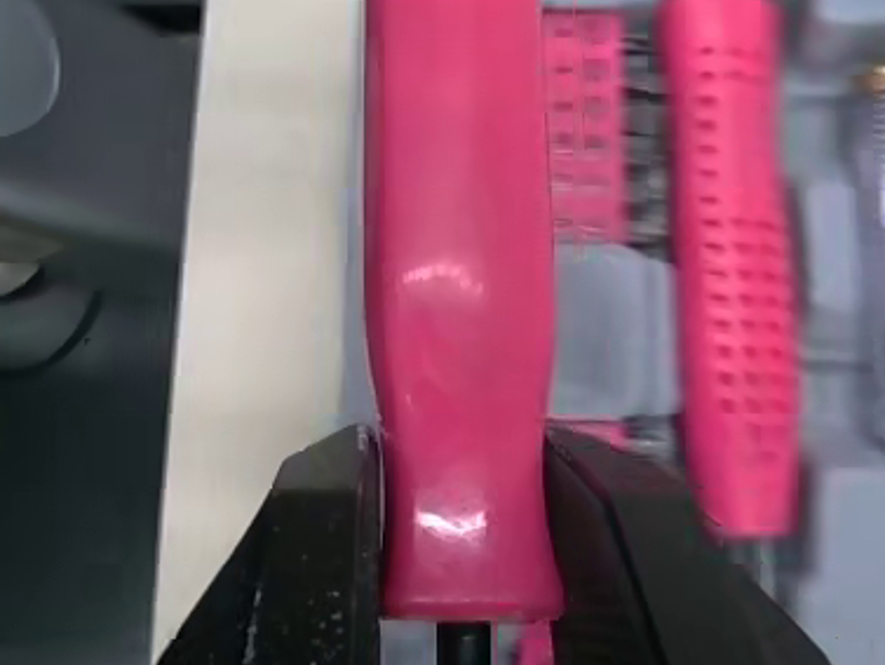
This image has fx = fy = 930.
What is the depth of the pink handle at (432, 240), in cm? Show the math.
Real size ≈ 2.0 cm
Edges: (364, 243), (549, 237)
Size in pixels = √((549 - 364)² + (243 - 237)²) = 185 px
Depth = focal length × real size / size in pixels = 930 × 2.0 / 185 = 10.1 cm
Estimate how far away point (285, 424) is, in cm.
18.6
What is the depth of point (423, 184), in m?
0.096
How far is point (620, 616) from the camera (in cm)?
6.9
